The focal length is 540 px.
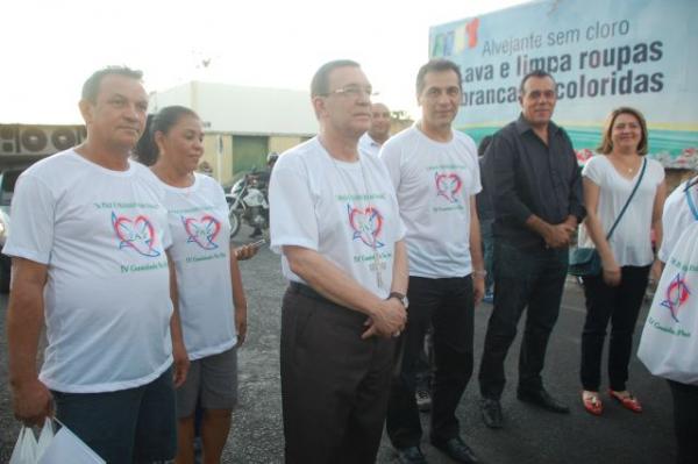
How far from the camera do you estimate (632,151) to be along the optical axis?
11.8 feet

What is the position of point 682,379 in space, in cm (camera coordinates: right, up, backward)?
(132, -58, -212)

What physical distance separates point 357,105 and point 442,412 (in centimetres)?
187

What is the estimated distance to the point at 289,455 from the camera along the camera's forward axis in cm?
219

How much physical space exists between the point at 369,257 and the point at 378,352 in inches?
15.8

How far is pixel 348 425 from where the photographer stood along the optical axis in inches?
89.2

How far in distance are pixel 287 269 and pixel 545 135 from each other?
214 cm

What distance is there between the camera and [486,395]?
344 cm

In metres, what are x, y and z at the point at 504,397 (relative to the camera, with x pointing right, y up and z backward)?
(1.10, -1.17, -3.81)

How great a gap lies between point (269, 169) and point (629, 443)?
1096cm

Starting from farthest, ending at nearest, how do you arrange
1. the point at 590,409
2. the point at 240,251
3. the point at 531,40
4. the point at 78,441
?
the point at 531,40, the point at 590,409, the point at 240,251, the point at 78,441

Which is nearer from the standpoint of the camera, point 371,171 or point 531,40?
point 371,171

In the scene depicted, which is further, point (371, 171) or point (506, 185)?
point (506, 185)

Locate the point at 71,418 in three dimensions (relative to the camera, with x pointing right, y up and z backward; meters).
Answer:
(-0.95, -0.64, -1.84)

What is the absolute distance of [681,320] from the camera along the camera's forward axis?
2145mm

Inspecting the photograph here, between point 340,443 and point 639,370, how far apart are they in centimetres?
316

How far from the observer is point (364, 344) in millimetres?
2133

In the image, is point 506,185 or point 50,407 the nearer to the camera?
point 50,407

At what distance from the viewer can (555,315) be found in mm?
3570

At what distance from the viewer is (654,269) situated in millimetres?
3332

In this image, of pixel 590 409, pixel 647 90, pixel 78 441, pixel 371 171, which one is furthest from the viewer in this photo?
pixel 647 90

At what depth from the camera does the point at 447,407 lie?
3.06 meters

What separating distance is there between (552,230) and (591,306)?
0.76m
